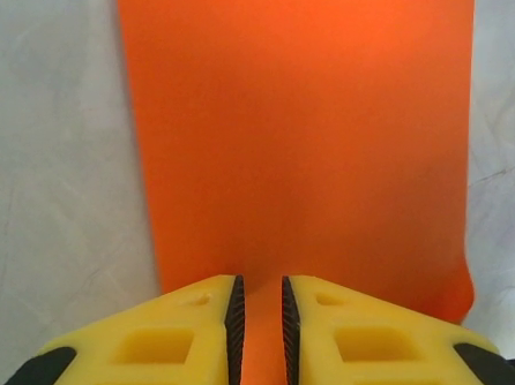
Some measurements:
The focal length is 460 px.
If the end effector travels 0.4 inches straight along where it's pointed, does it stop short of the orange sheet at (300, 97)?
Yep
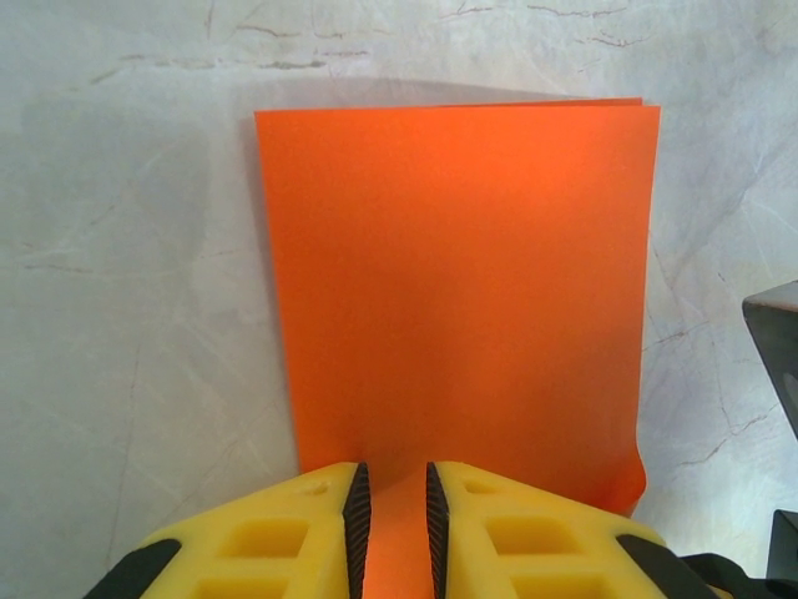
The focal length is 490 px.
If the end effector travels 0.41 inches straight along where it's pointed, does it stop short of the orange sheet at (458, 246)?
Yep
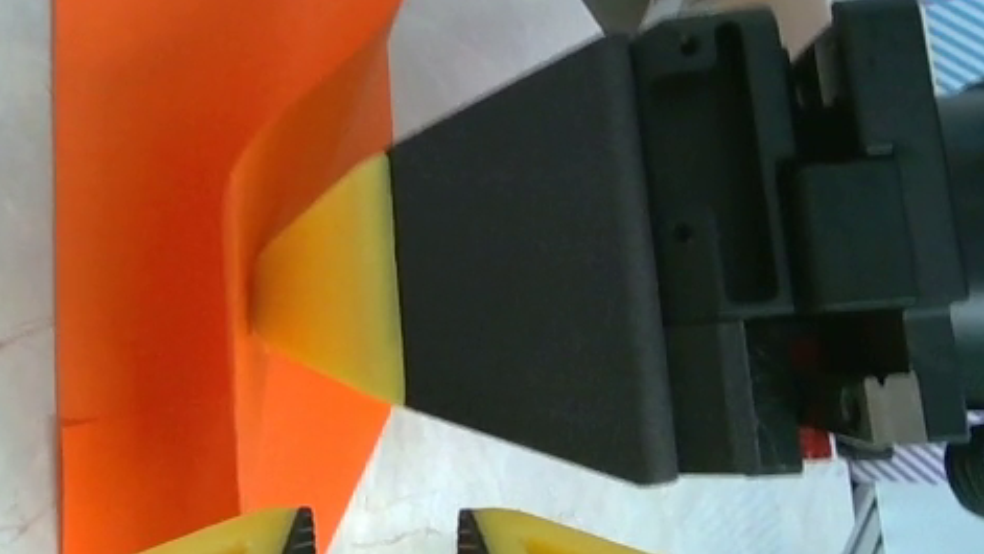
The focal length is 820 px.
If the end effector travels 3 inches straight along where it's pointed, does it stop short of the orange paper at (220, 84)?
Yep
